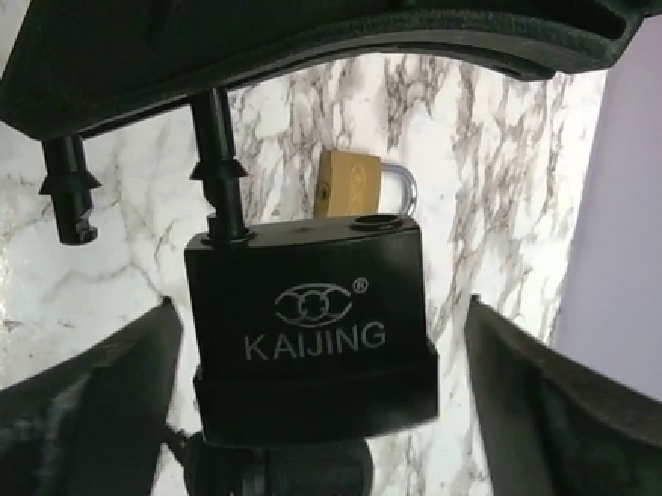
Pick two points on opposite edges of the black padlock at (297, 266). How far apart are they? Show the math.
True size ≈ 5.0 cm
Edge pixels: (188, 275), (420, 258)
Apparent size = sqrt((420 - 188)^2 + (275 - 258)^2) = 233 px
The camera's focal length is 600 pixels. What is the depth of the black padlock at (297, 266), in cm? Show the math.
Distance from the camera = focal length * true size / apparent size = 600 * 5.0 / 233 = 12.9 cm
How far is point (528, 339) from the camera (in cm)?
11.3
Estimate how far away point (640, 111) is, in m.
0.672
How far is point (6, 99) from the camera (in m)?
0.119
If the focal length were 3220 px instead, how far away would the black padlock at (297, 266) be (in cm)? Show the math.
Distance from the camera = focal length * true size / apparent size = 3220 * 5.0 / 233 = 69.1 cm
